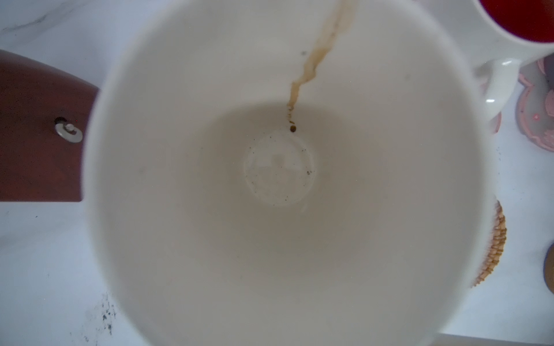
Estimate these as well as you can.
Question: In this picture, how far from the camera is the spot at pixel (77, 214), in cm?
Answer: I'd estimate 19.5 cm.

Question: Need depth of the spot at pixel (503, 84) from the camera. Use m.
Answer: Roughly 0.117 m from the viewpoint.

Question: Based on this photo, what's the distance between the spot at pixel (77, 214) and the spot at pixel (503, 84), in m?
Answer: 0.357 m or so.

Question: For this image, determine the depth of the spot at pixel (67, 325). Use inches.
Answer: Depth: 7.6 in.

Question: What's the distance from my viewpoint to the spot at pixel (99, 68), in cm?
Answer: Estimated at 20.0 cm.

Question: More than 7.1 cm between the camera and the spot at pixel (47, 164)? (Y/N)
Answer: Y

